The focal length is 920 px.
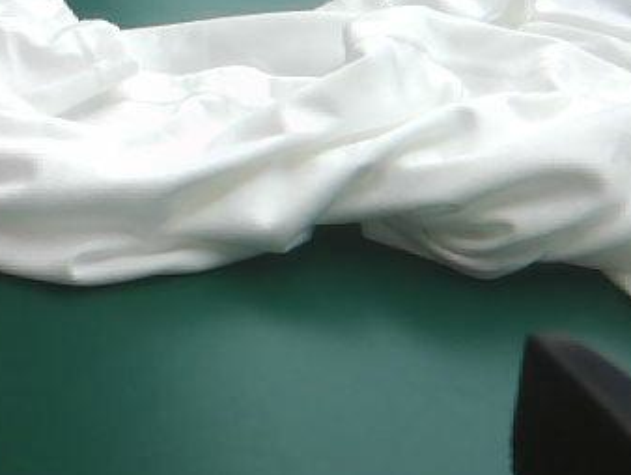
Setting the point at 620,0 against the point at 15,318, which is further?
the point at 620,0

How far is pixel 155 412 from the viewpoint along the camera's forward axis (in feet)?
0.923

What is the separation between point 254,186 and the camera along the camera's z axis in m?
0.326

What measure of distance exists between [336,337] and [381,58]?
104 millimetres

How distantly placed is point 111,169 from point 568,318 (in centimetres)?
16.5

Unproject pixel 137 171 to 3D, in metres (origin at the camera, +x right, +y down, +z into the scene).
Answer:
(-0.064, -0.024, 0.328)

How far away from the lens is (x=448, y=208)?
31.7cm

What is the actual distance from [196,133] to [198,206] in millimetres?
59

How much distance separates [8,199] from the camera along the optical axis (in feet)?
1.051

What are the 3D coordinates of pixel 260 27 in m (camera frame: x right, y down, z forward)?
(-0.026, -0.101, 0.435)

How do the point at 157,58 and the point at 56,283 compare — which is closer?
the point at 56,283

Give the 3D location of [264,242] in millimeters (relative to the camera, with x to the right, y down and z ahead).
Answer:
(-18, 2, 321)

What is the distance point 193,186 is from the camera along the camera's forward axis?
32.4 cm

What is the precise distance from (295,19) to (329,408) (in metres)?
0.212

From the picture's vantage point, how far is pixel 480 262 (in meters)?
0.332

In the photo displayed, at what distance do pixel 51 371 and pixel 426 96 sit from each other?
0.166m

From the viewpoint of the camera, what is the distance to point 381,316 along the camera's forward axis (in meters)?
0.317

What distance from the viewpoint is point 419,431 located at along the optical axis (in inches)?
11.06

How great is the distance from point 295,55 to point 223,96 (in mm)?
49

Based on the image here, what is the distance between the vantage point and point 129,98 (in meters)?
0.408
